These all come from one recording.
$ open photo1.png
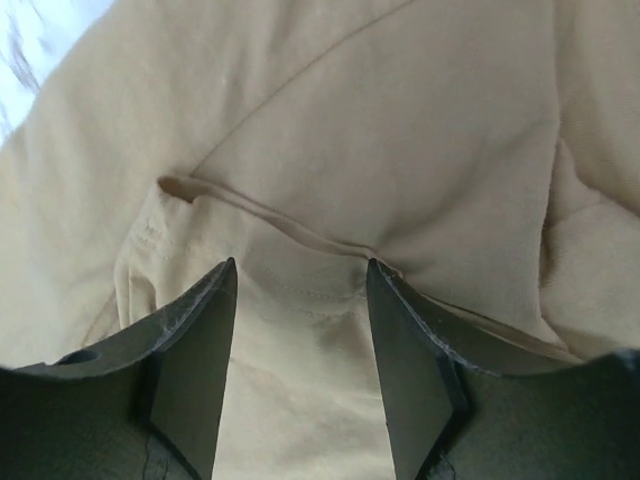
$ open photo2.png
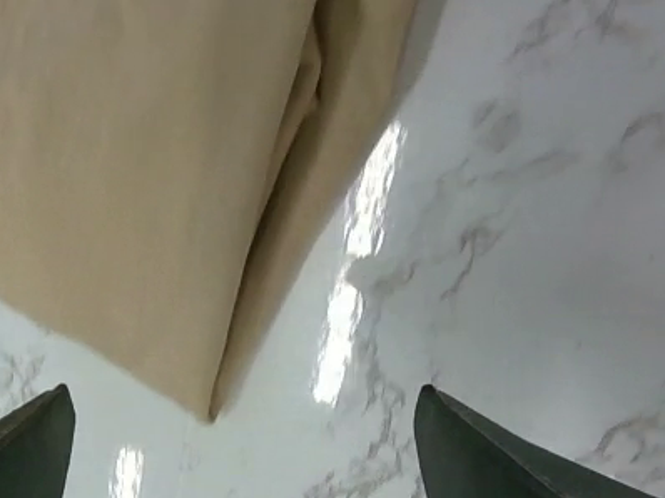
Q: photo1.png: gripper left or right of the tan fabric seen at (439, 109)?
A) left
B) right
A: A
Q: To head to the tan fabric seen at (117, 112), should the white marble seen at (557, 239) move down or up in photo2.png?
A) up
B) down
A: A
